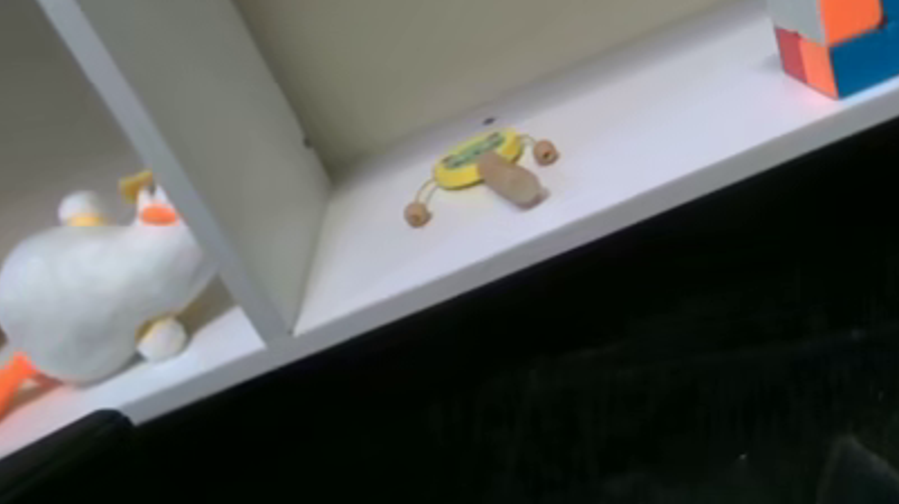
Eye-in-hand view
<question>Lateral offset, tool tip to the cube seen at column 859, row 10 (m)?</question>
<answer>Right: 0.145 m</answer>
<question>How far from the camera would you say the cube seen at column 859, row 10 is (m)?</question>
<answer>Approximately 0.295 m</answer>
